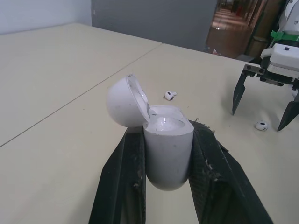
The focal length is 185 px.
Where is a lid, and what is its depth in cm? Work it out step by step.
Pixel: (123, 100)
Edge pixels: (115, 83), (139, 126)
Apparent size = √((139 - 115)² + (126 - 83)²) = 49 px
True size ≈ 2.0 cm
Depth = focal length × true size / apparent size = 185 × 2.0 / 49 = 7.6 cm
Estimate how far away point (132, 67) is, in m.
0.447
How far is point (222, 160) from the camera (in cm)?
6.2
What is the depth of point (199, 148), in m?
0.067
